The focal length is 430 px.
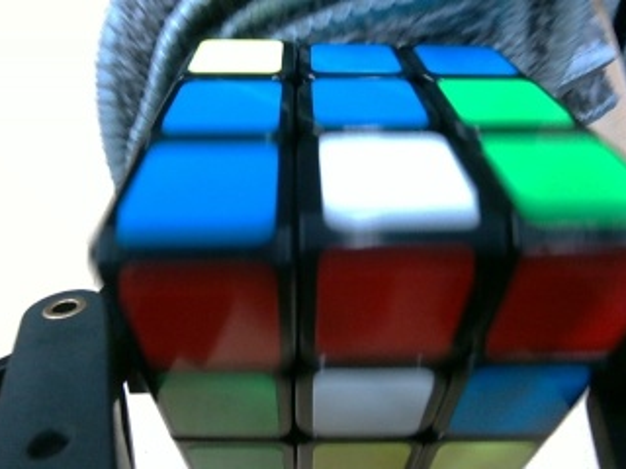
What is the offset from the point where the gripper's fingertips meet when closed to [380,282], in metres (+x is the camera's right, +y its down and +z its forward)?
(-0.001, 0.004, -0.060)

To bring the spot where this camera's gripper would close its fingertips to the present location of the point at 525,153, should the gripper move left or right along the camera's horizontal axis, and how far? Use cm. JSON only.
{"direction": "right", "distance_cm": 2.1}

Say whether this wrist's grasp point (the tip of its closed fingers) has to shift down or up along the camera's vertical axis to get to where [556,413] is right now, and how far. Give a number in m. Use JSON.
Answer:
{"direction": "down", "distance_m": 0.029}

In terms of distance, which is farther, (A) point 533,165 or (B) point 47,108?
(B) point 47,108

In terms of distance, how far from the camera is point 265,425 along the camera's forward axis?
7.6 cm

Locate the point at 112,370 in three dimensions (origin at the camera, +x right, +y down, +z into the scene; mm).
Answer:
(-29, 20, 60)

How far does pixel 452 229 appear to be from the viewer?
0.050m

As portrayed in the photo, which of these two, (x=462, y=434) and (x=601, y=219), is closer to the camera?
(x=601, y=219)

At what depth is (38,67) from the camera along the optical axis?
297 mm

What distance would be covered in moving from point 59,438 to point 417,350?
4.7cm

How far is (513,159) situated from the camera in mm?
59

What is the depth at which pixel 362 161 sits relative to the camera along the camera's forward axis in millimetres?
59

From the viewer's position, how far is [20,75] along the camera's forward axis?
296 mm

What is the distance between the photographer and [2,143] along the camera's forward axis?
26.1 centimetres

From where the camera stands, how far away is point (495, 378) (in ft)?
0.217

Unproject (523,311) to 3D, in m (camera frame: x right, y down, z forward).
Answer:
(0.027, 0.010, 0.056)

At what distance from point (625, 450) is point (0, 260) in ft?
0.846

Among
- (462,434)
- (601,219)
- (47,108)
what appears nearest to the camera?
(601,219)

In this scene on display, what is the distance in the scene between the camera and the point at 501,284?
2.06 inches

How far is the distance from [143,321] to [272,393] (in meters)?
0.025

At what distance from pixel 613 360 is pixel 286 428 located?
0.054m

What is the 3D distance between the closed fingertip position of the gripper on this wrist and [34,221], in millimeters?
195

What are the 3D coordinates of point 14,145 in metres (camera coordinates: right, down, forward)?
(-0.184, -0.055, 0.259)

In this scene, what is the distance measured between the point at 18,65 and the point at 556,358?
37.2 centimetres

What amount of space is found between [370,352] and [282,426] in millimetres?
27

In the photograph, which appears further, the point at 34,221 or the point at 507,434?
the point at 34,221

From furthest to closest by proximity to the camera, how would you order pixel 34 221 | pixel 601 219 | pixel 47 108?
pixel 47 108, pixel 34 221, pixel 601 219
